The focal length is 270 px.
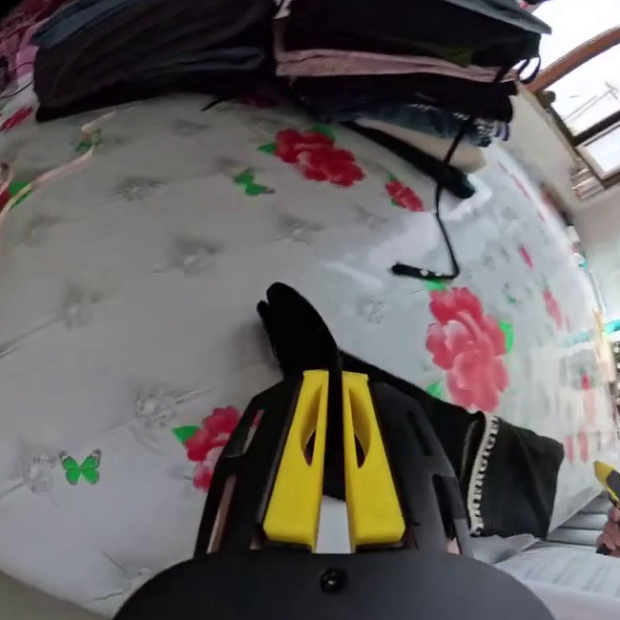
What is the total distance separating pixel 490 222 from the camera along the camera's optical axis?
55.8cm

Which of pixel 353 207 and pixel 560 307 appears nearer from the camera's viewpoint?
pixel 353 207

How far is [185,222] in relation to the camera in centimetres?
25.9

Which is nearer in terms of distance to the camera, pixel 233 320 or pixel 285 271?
pixel 233 320

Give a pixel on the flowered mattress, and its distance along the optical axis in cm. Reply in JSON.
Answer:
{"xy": [126, 250], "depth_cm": 22.5}

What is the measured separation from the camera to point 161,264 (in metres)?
0.233

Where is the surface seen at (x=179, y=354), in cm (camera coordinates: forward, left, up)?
(20.7, 10.8, -3.2)

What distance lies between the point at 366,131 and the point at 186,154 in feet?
1.107

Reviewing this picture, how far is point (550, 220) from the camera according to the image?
3.484ft

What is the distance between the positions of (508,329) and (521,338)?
0.169 feet

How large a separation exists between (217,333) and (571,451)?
31.84 inches

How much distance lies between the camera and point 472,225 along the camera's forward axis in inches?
19.61

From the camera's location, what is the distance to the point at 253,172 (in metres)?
0.321

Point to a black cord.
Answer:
(442, 221)

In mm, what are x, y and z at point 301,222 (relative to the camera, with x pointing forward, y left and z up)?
(311, 10, 102)

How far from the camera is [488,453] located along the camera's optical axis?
247 mm

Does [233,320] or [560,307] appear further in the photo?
[560,307]

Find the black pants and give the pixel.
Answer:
(451,450)

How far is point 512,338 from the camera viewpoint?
1.321 feet

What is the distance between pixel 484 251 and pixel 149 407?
0.595 meters
